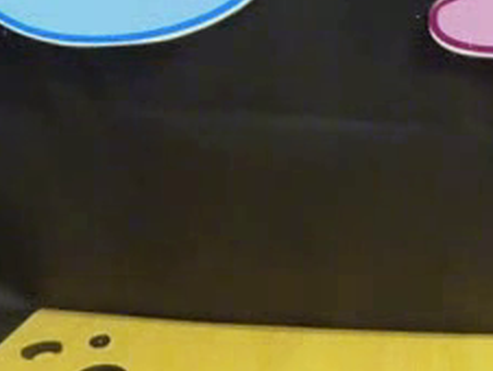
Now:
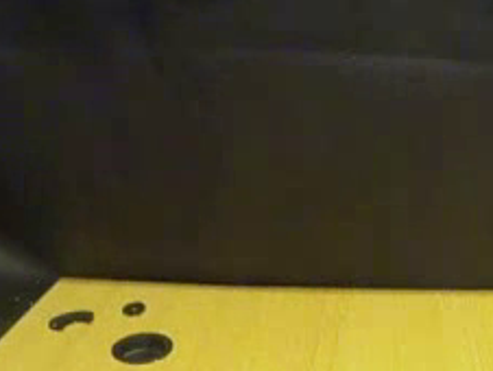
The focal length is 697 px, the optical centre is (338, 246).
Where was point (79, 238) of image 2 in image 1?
[51, 275]
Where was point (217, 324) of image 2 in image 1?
[172, 358]
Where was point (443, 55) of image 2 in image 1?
[369, 115]
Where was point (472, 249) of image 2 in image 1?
[408, 295]
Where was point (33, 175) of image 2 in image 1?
[5, 219]
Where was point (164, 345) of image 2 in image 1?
out of view
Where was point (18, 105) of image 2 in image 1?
out of view
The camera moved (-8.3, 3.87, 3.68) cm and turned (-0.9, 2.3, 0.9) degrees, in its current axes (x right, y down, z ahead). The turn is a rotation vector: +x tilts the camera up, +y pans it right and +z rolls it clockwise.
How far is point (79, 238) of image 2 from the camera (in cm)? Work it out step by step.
In image 1: (51, 275)
Lens distortion: too large to triangulate
Estimated depth ≈ 64.8 cm
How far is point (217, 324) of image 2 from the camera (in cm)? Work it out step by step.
In image 1: (172, 358)
Lens distortion: too large to triangulate
Estimated depth ≈ 63.2 cm
